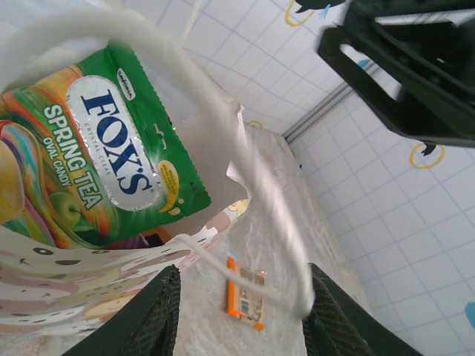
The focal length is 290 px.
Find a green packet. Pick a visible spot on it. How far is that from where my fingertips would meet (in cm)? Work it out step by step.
Where the fingertips would meet: pixel (240, 279), depth ≈ 9.6 cm
Green packet: pixel (98, 170), depth ≈ 19.3 cm
Forward = object depth - fingertip depth = 19.3 - 9.6 = 9.7 cm
Right of the fingertips ≈ -9.4 cm
Down from the fingertips ≈ -3.9 cm
Distance = sqrt(forward^2 + right^2 + down^2) = sqrt(9.7^2 + (-9.4)^2 + (-3.9)^2) = 14.1 cm
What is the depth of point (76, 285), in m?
0.138
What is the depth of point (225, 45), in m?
0.609
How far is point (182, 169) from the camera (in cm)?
20.2
